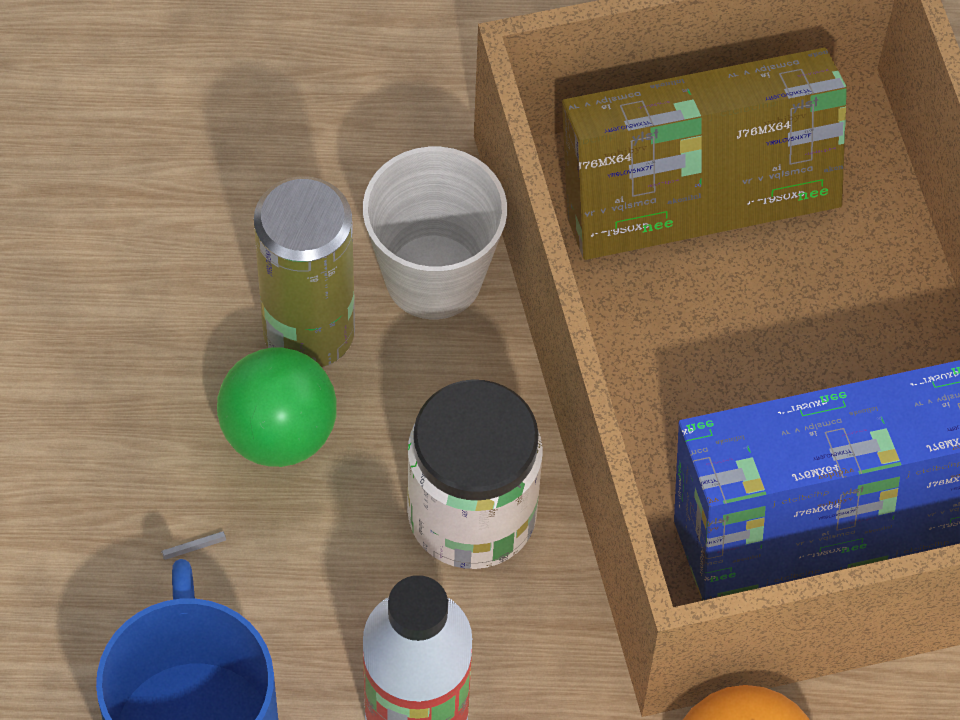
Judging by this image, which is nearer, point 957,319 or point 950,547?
point 950,547

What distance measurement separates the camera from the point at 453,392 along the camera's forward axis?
1.67 meters

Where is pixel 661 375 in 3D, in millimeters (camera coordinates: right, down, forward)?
(104, 9, 1784)

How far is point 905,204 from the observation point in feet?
6.04

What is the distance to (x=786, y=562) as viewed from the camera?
1693 mm

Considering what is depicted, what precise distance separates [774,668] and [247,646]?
28.3cm

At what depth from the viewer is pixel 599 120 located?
5.748 ft

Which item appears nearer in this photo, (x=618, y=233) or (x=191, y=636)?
(x=191, y=636)

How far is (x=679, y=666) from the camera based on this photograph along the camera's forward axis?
64.39 inches

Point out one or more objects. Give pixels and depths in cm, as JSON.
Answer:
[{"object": "ball", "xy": [276, 407], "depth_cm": 170.1}]

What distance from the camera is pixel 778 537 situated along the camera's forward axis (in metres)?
1.67

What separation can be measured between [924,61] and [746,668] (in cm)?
37.5

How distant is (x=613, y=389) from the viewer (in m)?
1.78

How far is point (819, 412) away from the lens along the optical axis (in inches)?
65.68

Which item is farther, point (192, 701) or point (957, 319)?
point (957, 319)

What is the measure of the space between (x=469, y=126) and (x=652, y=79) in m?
0.12

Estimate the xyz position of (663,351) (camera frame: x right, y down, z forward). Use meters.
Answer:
(0.106, -0.005, 1.791)

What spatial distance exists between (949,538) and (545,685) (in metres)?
0.24
